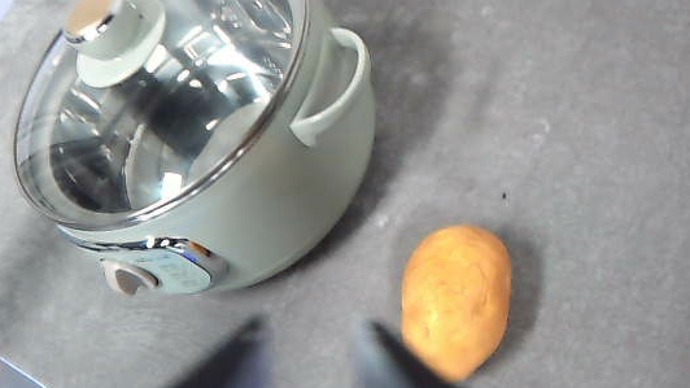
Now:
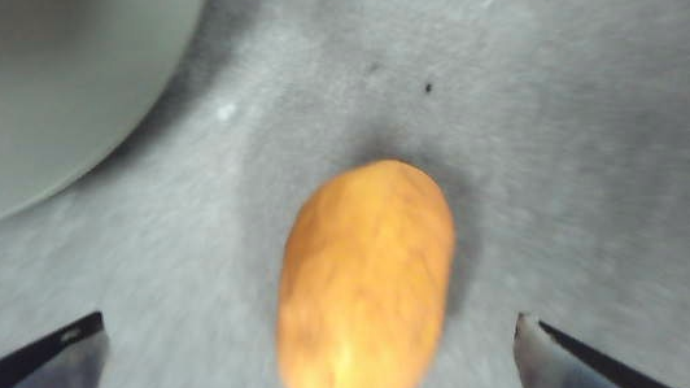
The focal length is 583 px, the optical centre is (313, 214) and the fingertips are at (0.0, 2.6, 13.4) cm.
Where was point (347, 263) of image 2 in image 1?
[433, 269]
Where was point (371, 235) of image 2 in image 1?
[447, 254]
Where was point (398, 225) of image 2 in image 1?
[463, 249]
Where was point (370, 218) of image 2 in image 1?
[446, 247]
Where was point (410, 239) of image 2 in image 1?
[470, 256]
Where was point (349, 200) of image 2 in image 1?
[436, 240]
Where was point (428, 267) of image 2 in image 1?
[481, 270]
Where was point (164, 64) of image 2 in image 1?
[346, 191]
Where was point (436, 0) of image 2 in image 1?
[507, 147]
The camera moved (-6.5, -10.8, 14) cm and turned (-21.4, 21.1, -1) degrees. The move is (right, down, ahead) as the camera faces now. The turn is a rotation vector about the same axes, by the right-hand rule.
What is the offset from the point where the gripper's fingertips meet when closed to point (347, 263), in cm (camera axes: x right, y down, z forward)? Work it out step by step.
Match in image 1: (433, 269)
Lens distortion: small
Without the rotation = (433, 269) rotated by (21.4, -21.1, 1) degrees = (215, 45)
Parallax in y = 45 - 263 = -218 px
Pixels from centre = 45 - 214 = -169 px
Depth = (focal length * move down - pixels from centre * move ahead) / parallax = (583 * (-10.8) - (-169) * 14) / (-218) = (-6296.4 - (-2366)) / (-218) = -3930.4 / (-218) = 18.0 cm
Right of the camera = (x - centre x) * depth / focal length = (347 - 313) * 18.0 / 583 = 1.0 cm
Down from the camera = (y - centre y) * depth / focal length = (263 - 214) * 18.0 / 583 = 1.5 cm
From the fingertips = (right, down, depth) - fingertips = (1.0, 1.5, 18.0) - (0.0, 2.6, 13.4) = (1.0, -1.1, 4.6) cm
Is that point where the fingertips would close? no
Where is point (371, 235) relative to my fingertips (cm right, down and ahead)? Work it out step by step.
Match in image 1: (447, 254)
Lens distortion: small
Without the rotation = (447, 254) rotated by (21.4, -21.1, 1) degrees = (229, 29)
Parallax in y = 29 - 235 = -206 px
Pixels from centre = 29 - 214 = -185 px
Depth = (focal length * move down - pixels from centre * move ahead) / parallax = (583 * (-10.8) - (-185) * 14) / (-206) = (-6296.4 - (-2590)) / (-206) = -3706.4 / (-206) = 18.0 cm
Right of the camera = (x - centre x) * depth / focal length = (371 - 313) * 18.0 / 583 = 1.8 cm
Down from the camera = (y - centre y) * depth / focal length = (235 - 214) * 18.0 / 583 = 0.6 cm
From the fingertips = (right, down, depth) - fingertips = (1.8, 0.6, 18.0) - (0.0, 2.6, 13.4) = (1.8, -2.0, 4.6) cm
Is that point where the fingertips would close? no
